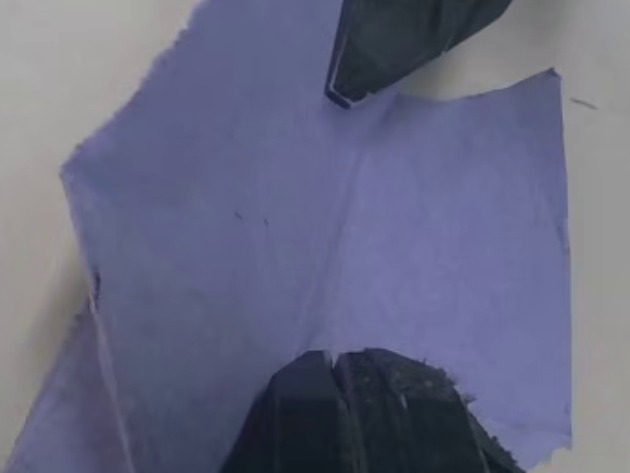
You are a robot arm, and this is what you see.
Input: Along the viewing direction, how far away is the spot at pixel (305, 428)?
Output: 6.8cm
Input: Between the spot at pixel (68, 391) and the spot at pixel (481, 4), how far is it?
Output: 8.8cm
Input: I'm wondering how far the spot at pixel (384, 360) is from the spot at pixel (258, 252).
Output: 2.9cm
Input: Depth reading at the spot at pixel (258, 252)?
Output: 10.2cm
Input: Tell me how far into the scene the spot at pixel (68, 391) sits, measured from the camera.
Output: 8.8cm
Input: Tell me the distance between the spot at pixel (446, 179) and the spot at pixel (305, 428).
Output: 6.5cm
